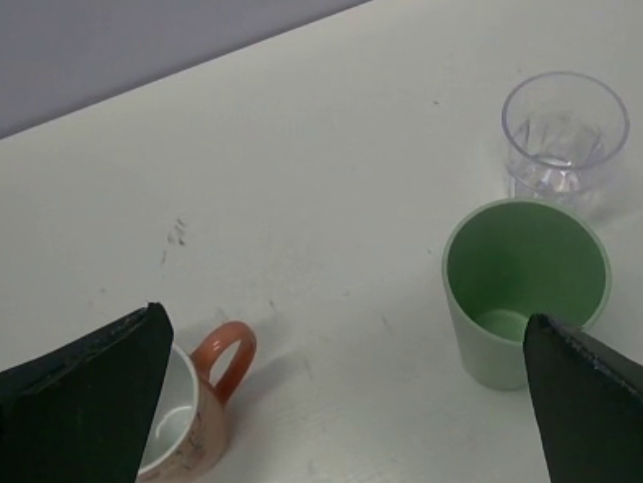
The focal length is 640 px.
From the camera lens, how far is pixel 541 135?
481 mm

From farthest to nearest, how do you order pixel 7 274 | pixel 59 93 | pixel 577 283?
1. pixel 59 93
2. pixel 7 274
3. pixel 577 283

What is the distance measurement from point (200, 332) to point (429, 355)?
170 mm

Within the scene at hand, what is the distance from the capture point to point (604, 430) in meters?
0.097

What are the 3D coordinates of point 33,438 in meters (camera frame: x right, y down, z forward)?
(-0.042, 0.029, 0.096)

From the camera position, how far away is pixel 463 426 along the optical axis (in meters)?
0.415

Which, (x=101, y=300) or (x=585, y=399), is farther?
(x=101, y=300)

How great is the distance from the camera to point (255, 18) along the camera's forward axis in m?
0.600

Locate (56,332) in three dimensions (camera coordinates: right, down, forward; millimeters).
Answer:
(-202, 70, 501)

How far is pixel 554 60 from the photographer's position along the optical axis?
0.550 m

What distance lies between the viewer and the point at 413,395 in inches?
16.93

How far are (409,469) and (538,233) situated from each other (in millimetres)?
173

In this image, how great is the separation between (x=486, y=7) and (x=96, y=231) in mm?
407

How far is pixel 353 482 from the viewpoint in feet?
1.344

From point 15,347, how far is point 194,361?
0.200 m

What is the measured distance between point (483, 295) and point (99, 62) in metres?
0.398

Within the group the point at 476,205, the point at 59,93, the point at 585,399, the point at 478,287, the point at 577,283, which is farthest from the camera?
the point at 59,93

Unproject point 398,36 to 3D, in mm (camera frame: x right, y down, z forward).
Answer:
(73, -191, 592)

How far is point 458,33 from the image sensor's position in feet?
1.914

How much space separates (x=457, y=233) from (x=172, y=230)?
0.267 metres

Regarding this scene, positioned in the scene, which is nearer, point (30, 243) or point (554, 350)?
point (554, 350)

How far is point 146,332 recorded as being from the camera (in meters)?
0.140

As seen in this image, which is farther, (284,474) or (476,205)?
(476,205)
